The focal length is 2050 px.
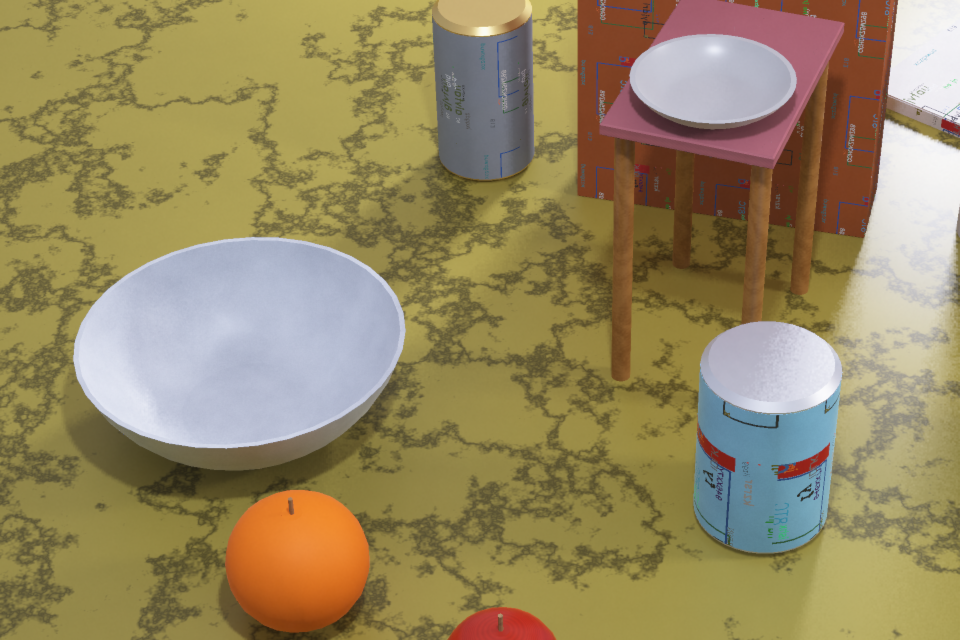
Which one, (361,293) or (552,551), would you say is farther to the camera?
(361,293)

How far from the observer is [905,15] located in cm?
155.5

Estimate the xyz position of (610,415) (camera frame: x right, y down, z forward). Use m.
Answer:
(0.077, 0.056, 1.211)

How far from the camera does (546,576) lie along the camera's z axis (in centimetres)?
111.1

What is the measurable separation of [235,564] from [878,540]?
1.153 ft

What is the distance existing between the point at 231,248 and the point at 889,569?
0.441 m

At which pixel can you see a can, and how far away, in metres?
[765,436], 1.061 metres

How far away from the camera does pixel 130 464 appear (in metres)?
1.191

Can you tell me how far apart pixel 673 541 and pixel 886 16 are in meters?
0.350

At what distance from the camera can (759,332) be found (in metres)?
1.094

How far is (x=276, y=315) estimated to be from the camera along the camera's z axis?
4.145 feet

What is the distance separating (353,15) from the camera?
1579 millimetres

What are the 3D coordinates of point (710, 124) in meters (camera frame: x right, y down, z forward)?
(0.122, -0.103, 1.081)

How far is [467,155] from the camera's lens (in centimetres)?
138.5

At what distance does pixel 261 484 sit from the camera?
1174 mm

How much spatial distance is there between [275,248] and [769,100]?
0.327 m

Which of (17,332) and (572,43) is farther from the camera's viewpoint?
(572,43)

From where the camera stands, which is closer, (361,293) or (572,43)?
(361,293)
